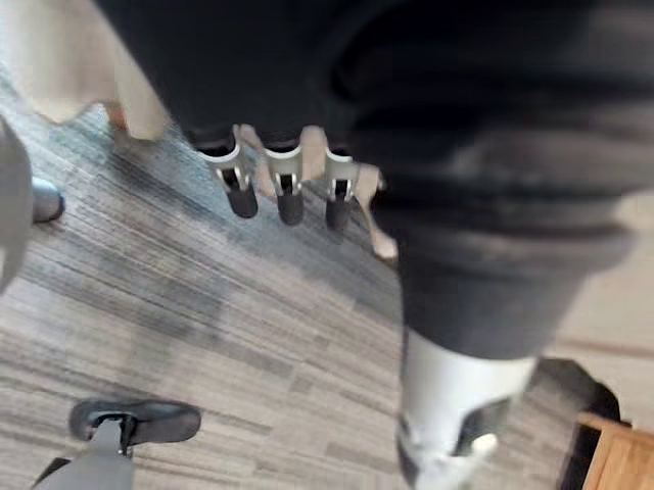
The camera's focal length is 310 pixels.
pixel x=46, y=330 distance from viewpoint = 46.7 centimeters
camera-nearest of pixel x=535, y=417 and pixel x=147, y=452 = pixel x=147, y=452
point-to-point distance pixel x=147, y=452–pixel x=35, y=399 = 19.3 centimeters
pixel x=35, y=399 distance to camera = 46.6 centimeters
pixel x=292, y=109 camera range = 6.3 centimeters
